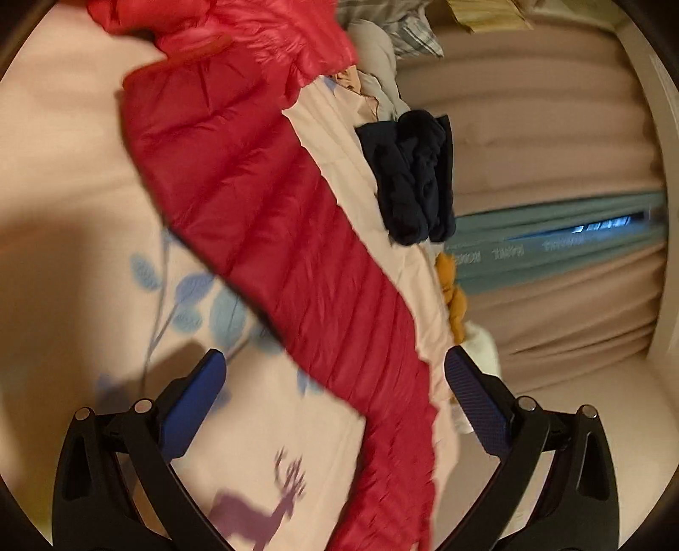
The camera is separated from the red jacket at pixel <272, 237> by 0.15 m.
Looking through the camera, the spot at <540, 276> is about 1.14 m away.
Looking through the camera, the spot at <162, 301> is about 0.10 m away.
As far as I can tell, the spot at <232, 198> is 0.13 m from the camera.
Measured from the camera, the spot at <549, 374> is 1.31 m away.
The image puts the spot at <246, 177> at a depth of 0.15 m.
